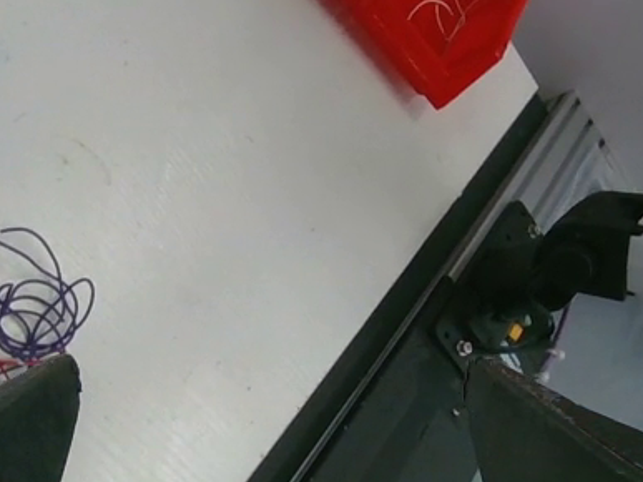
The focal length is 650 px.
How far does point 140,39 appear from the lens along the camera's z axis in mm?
454

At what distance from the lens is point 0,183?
37.1 cm

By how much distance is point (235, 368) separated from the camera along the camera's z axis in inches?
17.26

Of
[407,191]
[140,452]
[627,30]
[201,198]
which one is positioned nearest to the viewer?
[140,452]

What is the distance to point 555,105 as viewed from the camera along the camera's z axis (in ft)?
2.62

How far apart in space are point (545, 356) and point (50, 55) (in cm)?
51.5

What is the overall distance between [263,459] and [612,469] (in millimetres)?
381

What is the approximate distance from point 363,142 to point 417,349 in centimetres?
18.1

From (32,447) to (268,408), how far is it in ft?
1.12

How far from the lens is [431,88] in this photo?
0.59 meters

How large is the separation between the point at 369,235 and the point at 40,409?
0.44 m

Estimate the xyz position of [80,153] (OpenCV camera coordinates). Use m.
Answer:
(-0.152, -0.055, 0.406)

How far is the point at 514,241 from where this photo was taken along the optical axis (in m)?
0.65

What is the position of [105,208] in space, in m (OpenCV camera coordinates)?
(-0.137, -0.020, 0.408)

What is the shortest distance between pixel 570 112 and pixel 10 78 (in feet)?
2.05

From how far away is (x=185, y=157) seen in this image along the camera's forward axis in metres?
0.45

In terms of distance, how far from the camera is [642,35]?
2.401 feet

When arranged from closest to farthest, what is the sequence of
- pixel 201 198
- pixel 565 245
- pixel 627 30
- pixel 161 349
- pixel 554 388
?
pixel 161 349 → pixel 201 198 → pixel 565 245 → pixel 554 388 → pixel 627 30

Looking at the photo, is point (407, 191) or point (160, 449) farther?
point (407, 191)

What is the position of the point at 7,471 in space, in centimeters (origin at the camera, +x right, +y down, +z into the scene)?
(-5.3, 3.9, 10.4)

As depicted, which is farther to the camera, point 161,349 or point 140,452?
point 161,349

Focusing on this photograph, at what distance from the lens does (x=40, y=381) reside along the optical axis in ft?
0.40

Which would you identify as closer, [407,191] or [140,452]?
[140,452]
